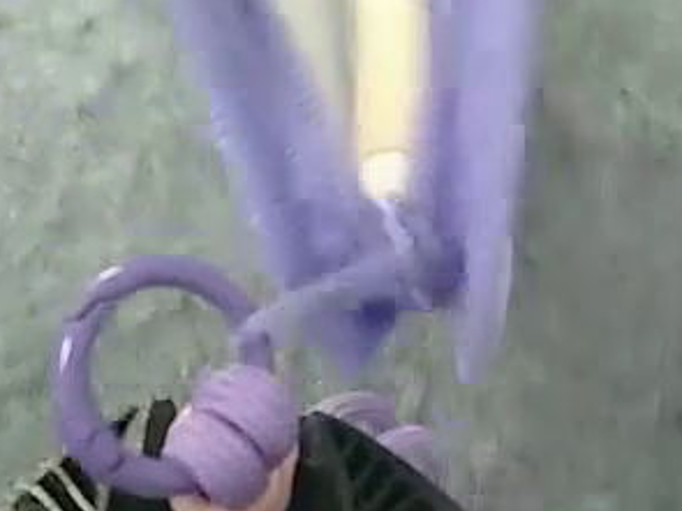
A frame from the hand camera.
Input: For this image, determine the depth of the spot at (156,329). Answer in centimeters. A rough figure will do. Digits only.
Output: 27
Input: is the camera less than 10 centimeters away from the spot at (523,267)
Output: No
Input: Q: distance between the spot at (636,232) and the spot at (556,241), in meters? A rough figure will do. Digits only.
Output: 0.02
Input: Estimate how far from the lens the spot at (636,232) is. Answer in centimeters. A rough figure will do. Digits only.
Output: 29
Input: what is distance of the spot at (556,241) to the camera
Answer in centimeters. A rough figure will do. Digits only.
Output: 29
